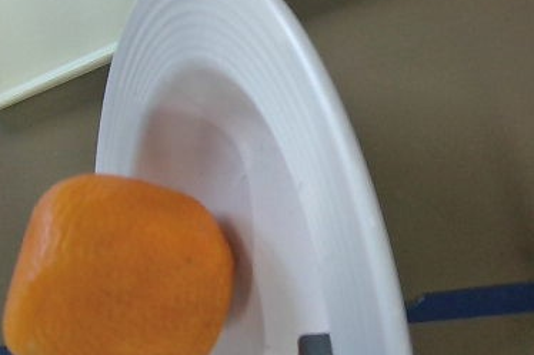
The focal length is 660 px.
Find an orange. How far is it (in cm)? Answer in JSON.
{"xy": [119, 298], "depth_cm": 20.5}
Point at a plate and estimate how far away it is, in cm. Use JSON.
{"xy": [223, 113], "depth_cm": 20.1}
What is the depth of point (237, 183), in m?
0.212
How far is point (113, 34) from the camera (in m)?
0.291
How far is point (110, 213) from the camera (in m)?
0.209
